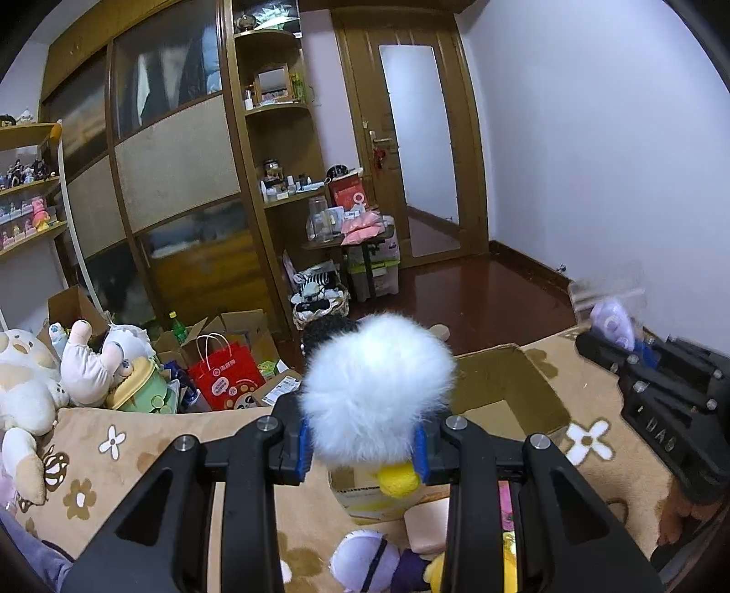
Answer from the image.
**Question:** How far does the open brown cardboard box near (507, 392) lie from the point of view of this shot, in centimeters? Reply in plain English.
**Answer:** The open brown cardboard box near (507, 392) has a depth from the camera of 35.7 centimeters.

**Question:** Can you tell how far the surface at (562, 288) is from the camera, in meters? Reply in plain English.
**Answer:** In this image, the depth of the surface at (562, 288) is roughly 1.378 meters.

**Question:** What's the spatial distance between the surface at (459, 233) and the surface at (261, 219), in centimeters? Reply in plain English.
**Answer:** Measured point to point, the surface at (459, 233) and the surface at (261, 219) are 146.3 centimeters apart.

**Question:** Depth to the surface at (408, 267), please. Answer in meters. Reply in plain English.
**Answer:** The camera is separated from the surface at (408, 267) by 2.085 meters.

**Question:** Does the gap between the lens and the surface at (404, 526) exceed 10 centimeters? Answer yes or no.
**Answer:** yes

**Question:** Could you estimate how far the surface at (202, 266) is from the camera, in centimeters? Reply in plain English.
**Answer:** The range from the camera to the surface at (202, 266) is 126.4 centimeters.

